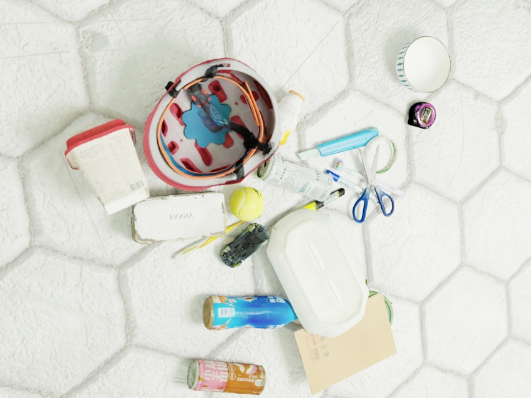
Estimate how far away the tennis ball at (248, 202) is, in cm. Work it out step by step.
Edges: (246, 186), (246, 221)
Real size ≈ 6.7 cm
Size in pixels = 221 - 186 = 35 px
Focal length ≈ 570 px
Distance = focal length · real size / size in pixels = 570 · 6.7 / 35 = 109.1 cm
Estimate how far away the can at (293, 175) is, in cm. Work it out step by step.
Edges: (262, 164), (333, 191)
Real size ≈ 15.0 cm
Size in pixels = √((333 - 262)² + (191 - 164)²) = 76 px
Distance = focal length · real size / size in pixels = 570 · 15.0 / 76 = 112.5 cm
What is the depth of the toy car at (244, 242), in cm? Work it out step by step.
Edges: (223, 263), (265, 227)
Real size ≈ 10.7 cm
Size in pixels = √((265 - 223)² + (263 - 227)²) = 55 px
Distance = focal length · real size / size in pixels = 570 · 10.7 / 55 = 110.9 cm
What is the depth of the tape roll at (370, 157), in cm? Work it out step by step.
Edges: (379, 135), (379, 173)
Real size ≈ 8.2 cm
Size in pixels = 173 - 135 = 38 px
Distance = focal length · real size / size in pixels = 570 · 8.2 / 38 = 123.0 cm
